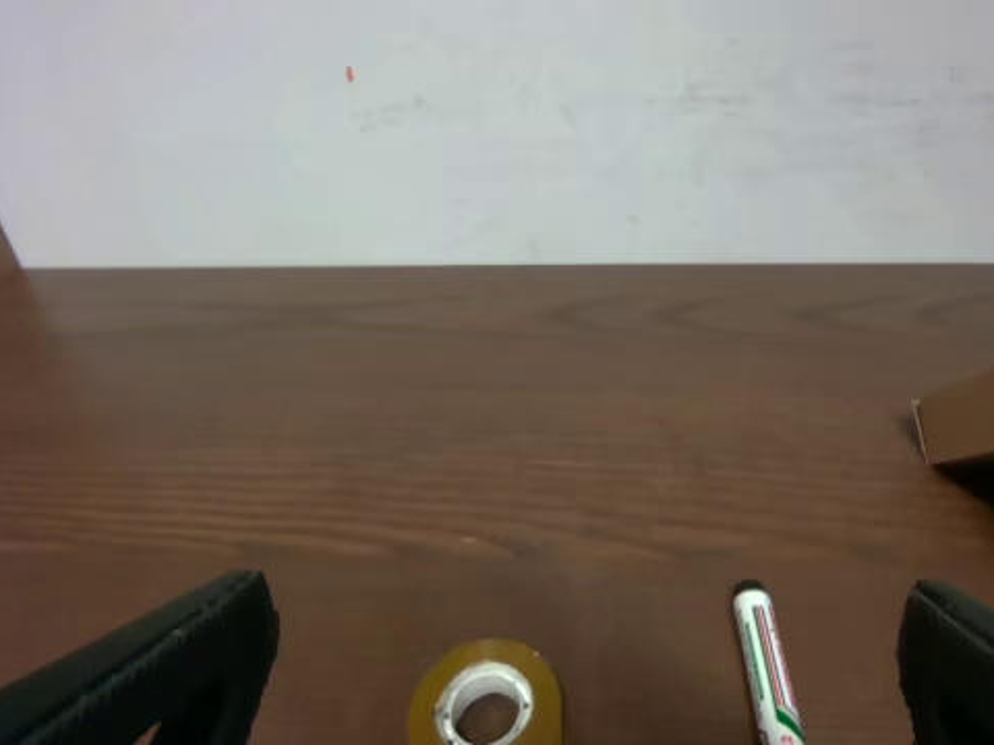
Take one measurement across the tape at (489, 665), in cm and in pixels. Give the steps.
Actual size: about 5.3 cm
Opposite edges: (415, 692), (560, 692)
Size in the image = 560 - 415 = 145 px
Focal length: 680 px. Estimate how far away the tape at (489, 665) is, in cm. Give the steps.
Depth = focal length * actual size / size in the image = 680 * 5.3 / 145 = 24.9 cm
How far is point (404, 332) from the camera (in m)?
0.515
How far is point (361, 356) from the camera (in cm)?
48.3
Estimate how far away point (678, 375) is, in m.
0.456
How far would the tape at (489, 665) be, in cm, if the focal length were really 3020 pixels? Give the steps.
Depth = focal length * actual size / size in the image = 3020 * 5.3 / 145 = 110.4 cm
